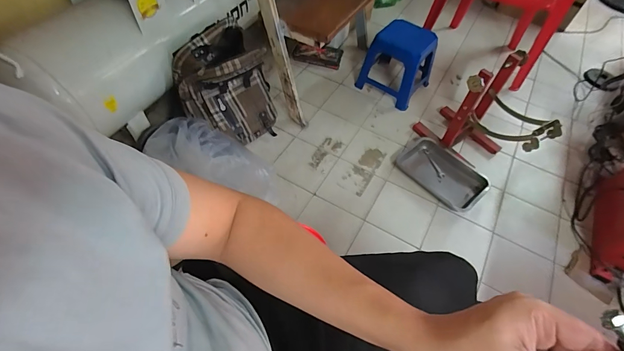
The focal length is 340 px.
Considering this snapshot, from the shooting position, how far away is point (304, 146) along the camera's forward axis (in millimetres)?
1286

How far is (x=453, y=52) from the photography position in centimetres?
166.5

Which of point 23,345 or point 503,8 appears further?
point 503,8

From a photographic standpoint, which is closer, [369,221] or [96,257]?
[96,257]

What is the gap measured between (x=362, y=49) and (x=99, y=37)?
114.7 cm

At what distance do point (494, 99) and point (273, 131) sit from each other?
2.636ft

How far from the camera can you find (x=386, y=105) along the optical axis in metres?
1.457

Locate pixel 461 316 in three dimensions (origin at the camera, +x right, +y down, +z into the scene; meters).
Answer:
(0.112, 0.106, 0.251)

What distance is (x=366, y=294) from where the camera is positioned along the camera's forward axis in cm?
28.6

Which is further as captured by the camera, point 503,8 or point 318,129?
point 503,8

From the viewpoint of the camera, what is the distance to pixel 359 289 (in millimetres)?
290

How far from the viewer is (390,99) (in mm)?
1449

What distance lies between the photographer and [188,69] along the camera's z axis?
3.343 ft

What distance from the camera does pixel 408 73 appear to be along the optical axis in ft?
4.323

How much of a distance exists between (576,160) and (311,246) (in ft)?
4.723

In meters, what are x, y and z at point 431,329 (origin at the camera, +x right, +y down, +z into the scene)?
(0.090, 0.115, 0.252)

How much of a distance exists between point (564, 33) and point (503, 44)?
0.380 meters

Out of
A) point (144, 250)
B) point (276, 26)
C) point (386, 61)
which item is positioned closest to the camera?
point (144, 250)

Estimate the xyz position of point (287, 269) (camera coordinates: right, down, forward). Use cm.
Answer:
(-2.4, 9.1, 32.4)

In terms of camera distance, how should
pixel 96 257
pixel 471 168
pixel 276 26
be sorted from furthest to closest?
pixel 471 168 → pixel 276 26 → pixel 96 257

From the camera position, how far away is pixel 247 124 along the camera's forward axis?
1.210 m

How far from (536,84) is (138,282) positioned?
1.851 metres

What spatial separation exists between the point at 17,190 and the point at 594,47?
2.388m
